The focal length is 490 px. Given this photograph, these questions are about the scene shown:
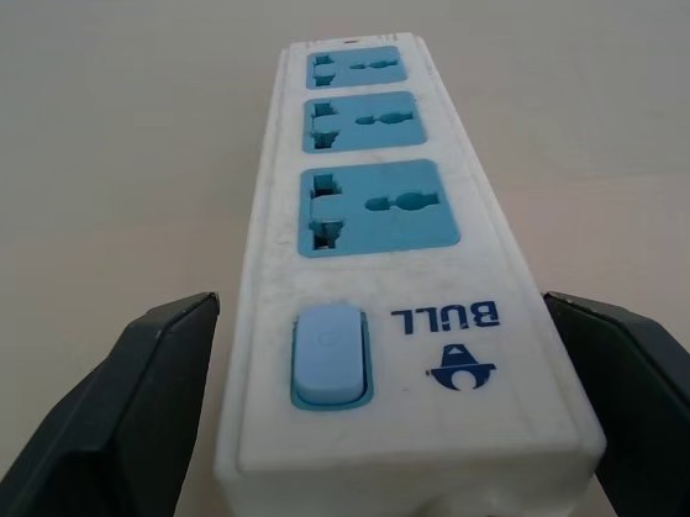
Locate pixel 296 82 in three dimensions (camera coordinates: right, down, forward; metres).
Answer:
(-0.015, -0.053, 0.148)

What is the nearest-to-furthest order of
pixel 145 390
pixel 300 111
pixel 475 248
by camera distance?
pixel 145 390 < pixel 475 248 < pixel 300 111

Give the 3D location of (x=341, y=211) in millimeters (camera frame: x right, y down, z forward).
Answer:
(-1, -10, 103)

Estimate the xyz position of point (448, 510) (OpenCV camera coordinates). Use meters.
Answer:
(0.015, 0.037, 0.071)

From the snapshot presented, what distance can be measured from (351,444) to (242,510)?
0.020m

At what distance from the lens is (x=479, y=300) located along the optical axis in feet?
0.270

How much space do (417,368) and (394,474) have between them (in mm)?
16

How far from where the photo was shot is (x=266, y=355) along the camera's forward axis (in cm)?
7.6

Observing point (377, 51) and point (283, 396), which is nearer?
point (283, 396)

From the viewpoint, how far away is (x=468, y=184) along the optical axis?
0.107m

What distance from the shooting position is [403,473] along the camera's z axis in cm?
6.8

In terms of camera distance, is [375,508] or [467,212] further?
[467,212]

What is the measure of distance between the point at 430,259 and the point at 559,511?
46 mm

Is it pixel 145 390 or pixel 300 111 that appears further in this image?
pixel 300 111

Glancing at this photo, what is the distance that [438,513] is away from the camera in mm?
71

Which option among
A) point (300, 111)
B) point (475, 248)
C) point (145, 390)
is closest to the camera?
point (145, 390)

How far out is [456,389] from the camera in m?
0.073

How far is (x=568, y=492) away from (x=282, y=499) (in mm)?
42

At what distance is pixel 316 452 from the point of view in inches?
2.63

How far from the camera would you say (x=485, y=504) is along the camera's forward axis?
71 mm

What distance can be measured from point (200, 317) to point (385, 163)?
0.055 m

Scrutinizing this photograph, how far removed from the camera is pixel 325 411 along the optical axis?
2.78 inches
